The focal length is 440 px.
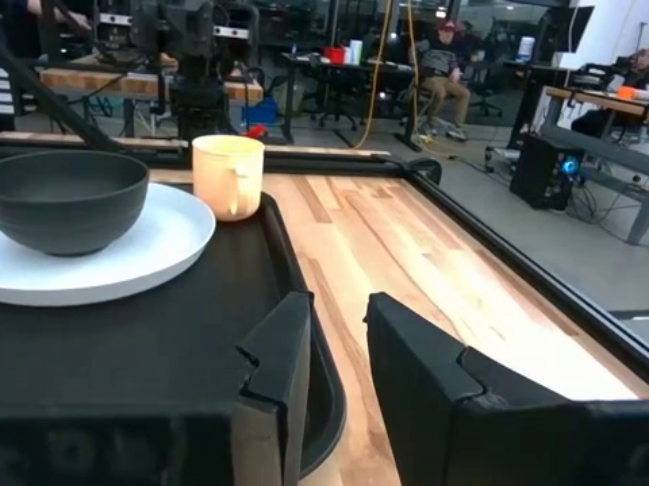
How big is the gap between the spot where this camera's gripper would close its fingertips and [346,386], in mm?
222

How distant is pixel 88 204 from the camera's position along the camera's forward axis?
354 mm

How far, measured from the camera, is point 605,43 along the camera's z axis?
3.436m

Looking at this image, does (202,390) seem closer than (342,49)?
Yes

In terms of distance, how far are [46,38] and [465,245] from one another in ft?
5.480

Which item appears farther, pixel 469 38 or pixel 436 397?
pixel 469 38

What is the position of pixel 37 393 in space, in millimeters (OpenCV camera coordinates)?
(-183, 96, 271)

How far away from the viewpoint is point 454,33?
3.938 m

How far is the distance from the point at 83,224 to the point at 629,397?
45.4cm

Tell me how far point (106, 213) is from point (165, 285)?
0.081 m

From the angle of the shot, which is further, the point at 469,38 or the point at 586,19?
the point at 469,38

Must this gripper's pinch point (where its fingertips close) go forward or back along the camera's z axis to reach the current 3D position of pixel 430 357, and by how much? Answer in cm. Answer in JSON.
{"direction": "back", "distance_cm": 3.6}

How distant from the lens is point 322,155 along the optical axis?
30.76 inches

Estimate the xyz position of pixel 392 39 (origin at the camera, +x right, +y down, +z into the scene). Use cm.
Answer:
(57.9, -173.7, 377.9)

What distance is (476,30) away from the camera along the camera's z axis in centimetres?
393.9

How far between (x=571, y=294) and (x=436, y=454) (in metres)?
0.439

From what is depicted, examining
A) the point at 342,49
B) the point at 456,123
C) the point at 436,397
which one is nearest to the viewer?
the point at 436,397

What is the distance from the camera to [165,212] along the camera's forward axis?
0.505 m

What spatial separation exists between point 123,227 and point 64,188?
101mm

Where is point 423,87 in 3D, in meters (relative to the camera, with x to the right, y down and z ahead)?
(0.891, -1.407, 4.006)

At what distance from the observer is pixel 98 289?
0.344 m

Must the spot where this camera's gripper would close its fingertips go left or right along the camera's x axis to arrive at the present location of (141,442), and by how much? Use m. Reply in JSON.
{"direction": "left", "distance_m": 0.020}

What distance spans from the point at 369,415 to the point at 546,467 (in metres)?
0.267

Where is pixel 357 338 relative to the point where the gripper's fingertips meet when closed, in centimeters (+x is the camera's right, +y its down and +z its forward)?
(2.1, 6.0, 25.5)

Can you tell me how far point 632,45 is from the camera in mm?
3442

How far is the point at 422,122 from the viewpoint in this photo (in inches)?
168.92

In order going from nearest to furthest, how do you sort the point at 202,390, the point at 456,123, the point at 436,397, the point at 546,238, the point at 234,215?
the point at 436,397
the point at 202,390
the point at 234,215
the point at 546,238
the point at 456,123
